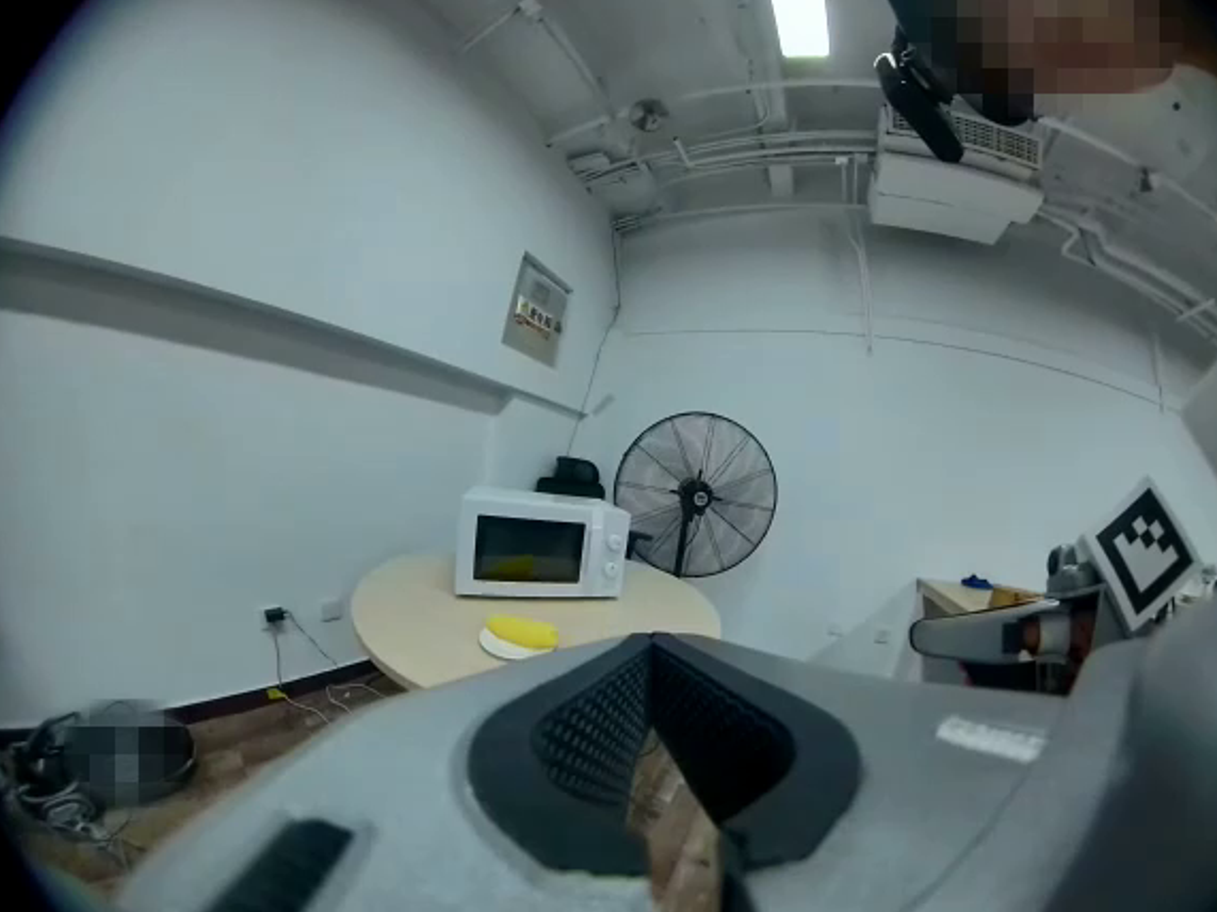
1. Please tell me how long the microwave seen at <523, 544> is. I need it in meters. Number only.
0.425
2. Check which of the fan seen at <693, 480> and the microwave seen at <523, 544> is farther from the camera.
fan
